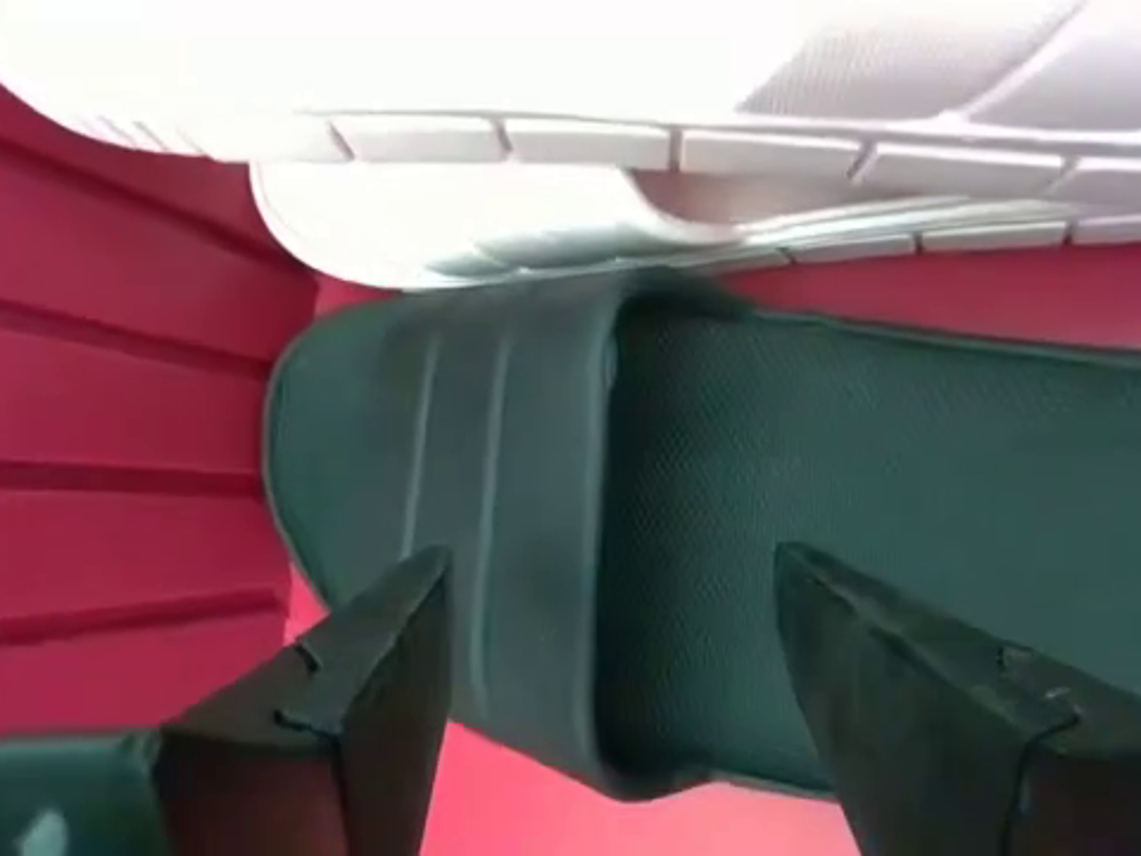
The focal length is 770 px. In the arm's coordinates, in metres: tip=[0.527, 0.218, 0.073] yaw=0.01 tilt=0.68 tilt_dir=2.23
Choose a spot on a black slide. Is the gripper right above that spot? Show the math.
Black slide: at (949, 450)
Going straight down, the gripper lands at: (685, 569)
Gap right in the image ≈ 0.044 m
Gap up in the image ≈ 0.020 m
Image right, in the arm's axes = (cos(yaw), sin(yaw)) = (cos(0.01), sin(0.01)) = (1.000, 0.010)
Image up, in the arm's axes = (-sin(yaw), cos(yaw)) = (-0.010, 1.000)
Move = gap right × image right + gap up × image up = 0.044 × (1.000, 0.010) + 0.020 × (-0.010, 1.000) = (0.044, 0.020) m
Target = tip + move = (0.527, 0.218) + (0.044, 0.020) = (0.571, 0.238) m
Distance to move = √(0.044² + 0.020²) = 0.048 m
Lined up (within 0.02 m)? 0.048 ≥ 0.02, so no
